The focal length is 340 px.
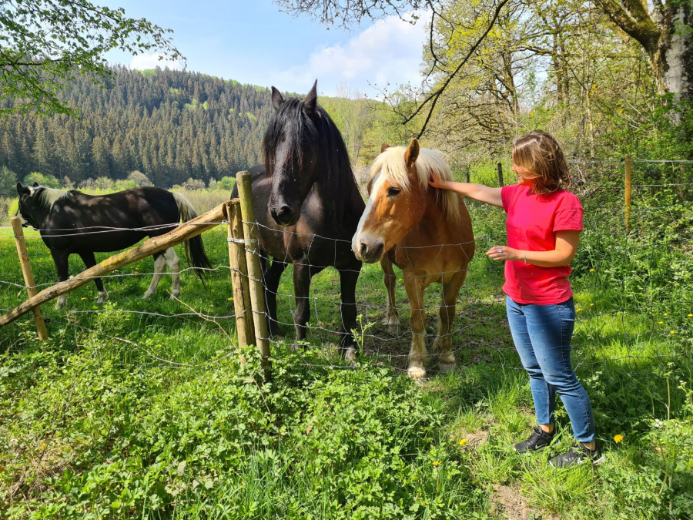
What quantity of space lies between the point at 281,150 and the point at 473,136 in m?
11.5

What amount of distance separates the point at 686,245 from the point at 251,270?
5211mm

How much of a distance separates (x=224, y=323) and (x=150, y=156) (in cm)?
8247

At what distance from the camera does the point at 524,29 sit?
7.07 meters

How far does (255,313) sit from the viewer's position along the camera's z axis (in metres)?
2.34

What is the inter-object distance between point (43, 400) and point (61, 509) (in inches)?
47.0

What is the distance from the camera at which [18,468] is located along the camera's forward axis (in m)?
1.97

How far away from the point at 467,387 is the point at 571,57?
8.22 m

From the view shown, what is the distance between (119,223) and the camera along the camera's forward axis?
5.91 m

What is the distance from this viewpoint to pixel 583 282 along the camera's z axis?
15.9ft

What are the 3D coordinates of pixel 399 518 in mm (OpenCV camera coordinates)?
(255, 1250, 1631)

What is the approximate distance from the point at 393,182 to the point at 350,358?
5.85ft

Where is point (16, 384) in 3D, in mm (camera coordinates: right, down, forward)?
(-2804, 1053, 2867)

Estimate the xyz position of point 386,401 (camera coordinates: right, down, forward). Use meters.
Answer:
(0.26, 0.92, 2.20)

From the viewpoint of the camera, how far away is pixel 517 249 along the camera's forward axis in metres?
1.85

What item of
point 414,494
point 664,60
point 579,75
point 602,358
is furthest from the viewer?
point 579,75

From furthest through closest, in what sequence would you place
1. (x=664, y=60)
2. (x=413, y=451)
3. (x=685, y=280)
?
(x=664, y=60) > (x=685, y=280) > (x=413, y=451)

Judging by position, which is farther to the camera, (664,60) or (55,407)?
(664,60)

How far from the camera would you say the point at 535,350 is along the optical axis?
202 centimetres

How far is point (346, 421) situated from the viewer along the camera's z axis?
6.64 ft

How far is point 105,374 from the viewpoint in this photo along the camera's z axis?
2742mm

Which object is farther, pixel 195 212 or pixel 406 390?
pixel 195 212

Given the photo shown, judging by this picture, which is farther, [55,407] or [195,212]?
[195,212]
